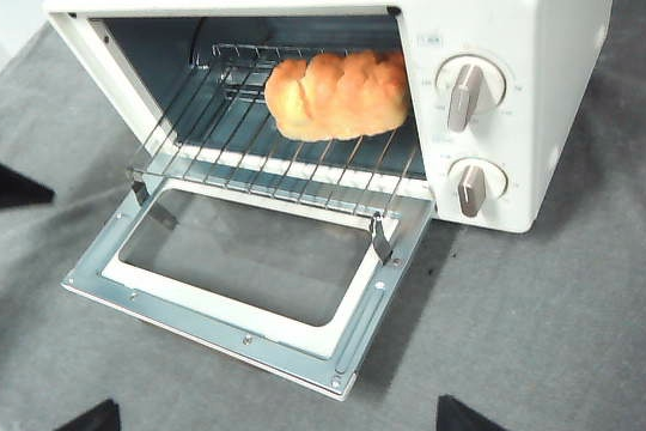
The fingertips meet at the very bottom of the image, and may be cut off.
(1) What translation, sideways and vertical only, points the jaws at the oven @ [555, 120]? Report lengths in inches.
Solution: The move is 6.8 inches to the right and 1.8 inches up.
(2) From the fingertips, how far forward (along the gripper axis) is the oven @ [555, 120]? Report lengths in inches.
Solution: Close to 9.7 inches.
